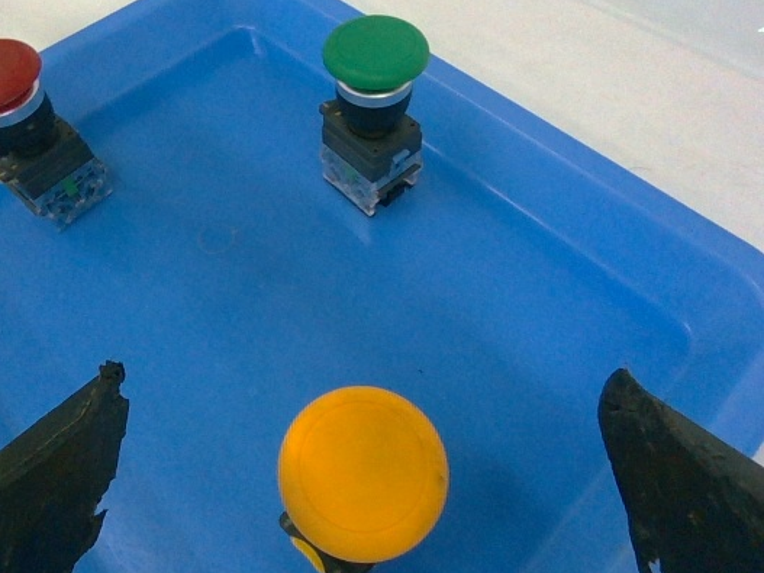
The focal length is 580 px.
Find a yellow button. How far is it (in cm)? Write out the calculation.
Position in the image: (363, 473)
Edges: (311, 404), (407, 552)
Span in pixels = sqrt((407 - 311)**2 + (552 - 404)**2) = 176 px
Real span ~ 3.7 cm
Depth = focal length * real span / span in pixels = 580 * 3.7 / 176 = 12.2 cm
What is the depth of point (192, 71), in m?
0.317
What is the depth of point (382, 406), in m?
0.135
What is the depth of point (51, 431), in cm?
8.2
